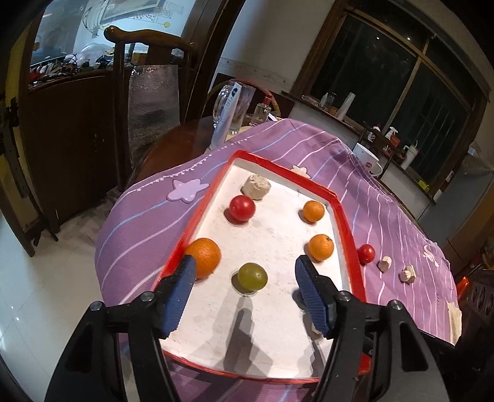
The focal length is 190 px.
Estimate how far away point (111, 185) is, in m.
0.97
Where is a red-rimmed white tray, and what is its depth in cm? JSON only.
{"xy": [343, 216], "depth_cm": 28.4}
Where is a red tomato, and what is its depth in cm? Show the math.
Position in the image: (242, 209)
Opposite edges: (231, 216), (252, 199)
Apparent size = √((252 − 231)² + (216 − 199)²) = 27 px
True size ≈ 3.2 cm
Depth = focal length × true size ÷ apparent size = 190 × 3.2 ÷ 27 = 22.5 cm
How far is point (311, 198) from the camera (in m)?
0.34
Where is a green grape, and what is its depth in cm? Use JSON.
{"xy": [252, 276], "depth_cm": 15.8}
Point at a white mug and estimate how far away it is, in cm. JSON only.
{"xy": [365, 159], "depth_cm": 53.4}
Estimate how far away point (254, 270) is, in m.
0.16
